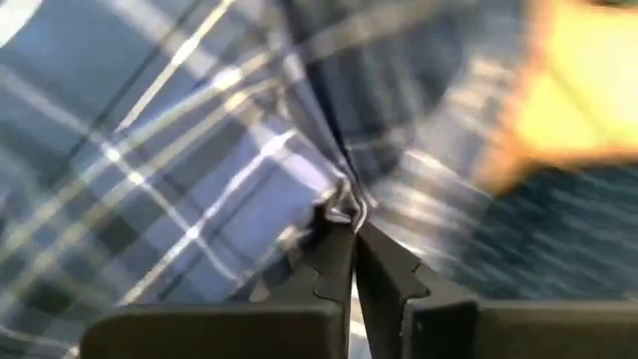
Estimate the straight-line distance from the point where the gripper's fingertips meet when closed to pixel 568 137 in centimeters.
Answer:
16.1

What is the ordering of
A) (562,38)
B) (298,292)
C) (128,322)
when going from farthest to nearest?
(562,38)
(298,292)
(128,322)

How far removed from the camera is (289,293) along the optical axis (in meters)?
0.061

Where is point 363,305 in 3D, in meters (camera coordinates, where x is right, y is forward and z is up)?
(0.011, 0.090, -0.035)

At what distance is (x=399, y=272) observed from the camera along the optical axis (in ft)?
0.228

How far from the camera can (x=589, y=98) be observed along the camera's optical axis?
185 mm

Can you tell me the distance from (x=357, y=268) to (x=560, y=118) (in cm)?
17.1

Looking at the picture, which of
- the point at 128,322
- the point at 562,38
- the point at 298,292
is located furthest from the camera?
the point at 562,38

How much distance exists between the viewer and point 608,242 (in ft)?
0.575

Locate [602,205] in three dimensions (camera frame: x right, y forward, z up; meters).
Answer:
(0.158, 0.181, -0.014)

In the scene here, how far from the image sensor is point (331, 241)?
0.087 metres

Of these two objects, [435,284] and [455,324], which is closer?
[455,324]

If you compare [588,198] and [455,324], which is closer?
[455,324]

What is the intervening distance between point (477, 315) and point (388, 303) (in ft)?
0.110

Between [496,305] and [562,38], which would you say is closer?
[496,305]

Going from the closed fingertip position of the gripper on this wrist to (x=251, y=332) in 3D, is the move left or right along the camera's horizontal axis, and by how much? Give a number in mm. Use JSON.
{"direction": "left", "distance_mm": 18}

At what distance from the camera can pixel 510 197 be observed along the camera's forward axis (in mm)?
193

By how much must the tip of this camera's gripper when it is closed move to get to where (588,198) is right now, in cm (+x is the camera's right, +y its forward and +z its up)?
(14.2, 7.5, 0.8)

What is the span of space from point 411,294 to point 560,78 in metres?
0.191

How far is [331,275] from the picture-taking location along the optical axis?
0.223 feet

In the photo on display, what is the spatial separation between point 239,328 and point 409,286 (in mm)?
39

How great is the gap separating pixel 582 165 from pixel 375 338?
184 mm

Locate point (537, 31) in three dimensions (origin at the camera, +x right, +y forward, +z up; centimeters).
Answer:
(12.2, 18.2, 8.5)

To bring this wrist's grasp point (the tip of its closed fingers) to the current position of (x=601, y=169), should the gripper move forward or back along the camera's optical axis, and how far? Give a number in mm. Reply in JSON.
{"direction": "forward", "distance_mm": 78}

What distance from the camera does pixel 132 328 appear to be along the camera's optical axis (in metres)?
0.034

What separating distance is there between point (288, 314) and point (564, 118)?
0.710 ft

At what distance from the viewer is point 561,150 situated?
0.619ft
